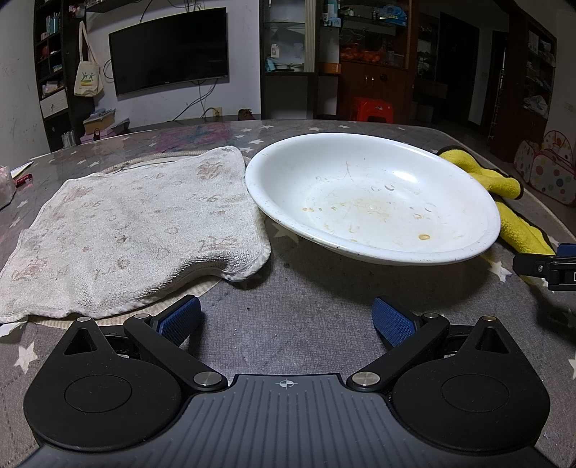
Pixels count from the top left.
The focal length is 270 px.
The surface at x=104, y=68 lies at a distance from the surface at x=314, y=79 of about 189.9 cm.
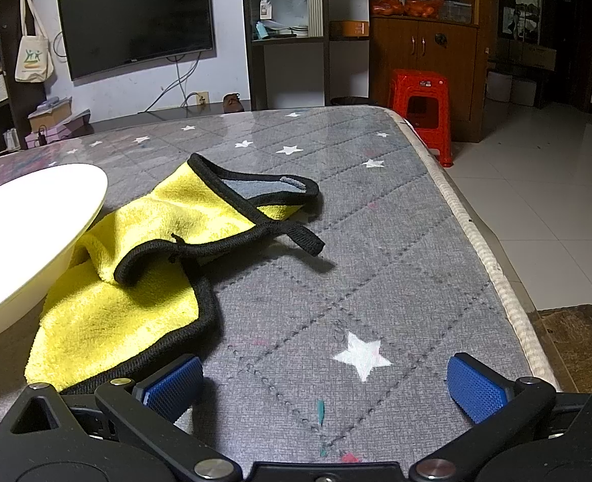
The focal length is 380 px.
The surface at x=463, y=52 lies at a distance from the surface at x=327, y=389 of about 241.9 cm.
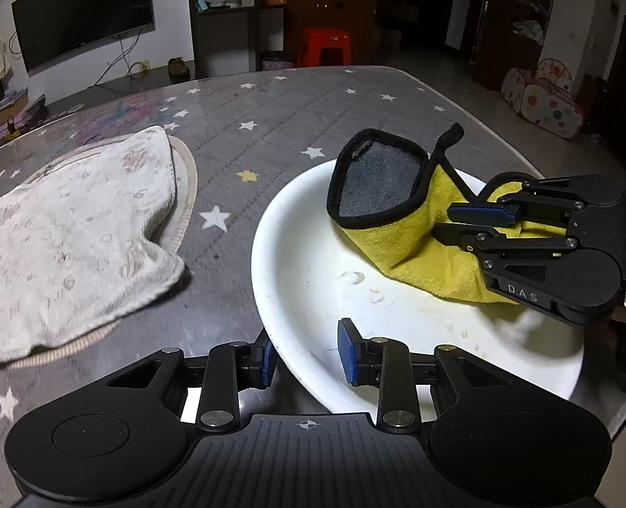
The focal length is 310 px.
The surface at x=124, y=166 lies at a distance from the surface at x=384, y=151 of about 27.6 cm.
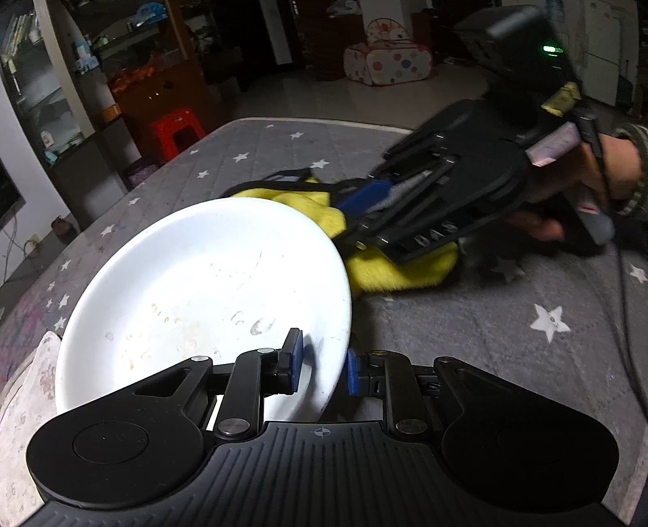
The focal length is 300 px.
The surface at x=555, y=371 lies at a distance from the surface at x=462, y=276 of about 9.2 cm.
